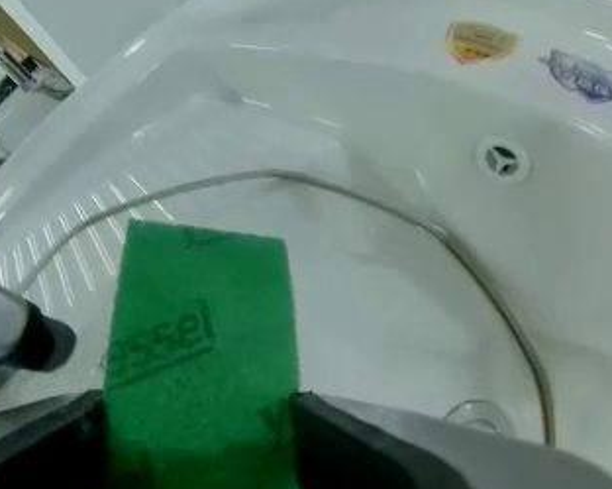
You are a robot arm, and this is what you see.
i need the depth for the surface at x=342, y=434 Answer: about 7.1 centimeters
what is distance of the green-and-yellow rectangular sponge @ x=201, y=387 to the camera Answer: about 8.6 centimeters
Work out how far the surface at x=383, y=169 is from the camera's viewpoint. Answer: about 20.3 centimeters
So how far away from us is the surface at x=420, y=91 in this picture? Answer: about 15.1 centimeters
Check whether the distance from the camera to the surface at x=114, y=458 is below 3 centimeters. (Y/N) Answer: N
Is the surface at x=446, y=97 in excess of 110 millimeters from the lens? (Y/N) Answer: Y
